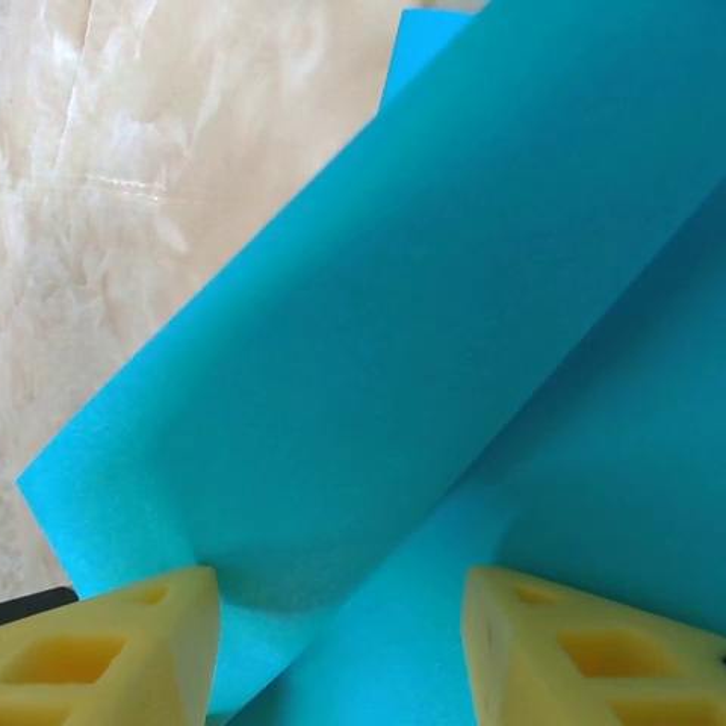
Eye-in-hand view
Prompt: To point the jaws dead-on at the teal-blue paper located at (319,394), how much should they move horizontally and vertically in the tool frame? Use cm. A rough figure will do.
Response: left: 0cm; up: 3cm

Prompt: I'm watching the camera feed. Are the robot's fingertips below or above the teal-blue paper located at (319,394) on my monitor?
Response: below

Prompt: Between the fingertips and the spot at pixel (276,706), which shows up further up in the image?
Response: the fingertips

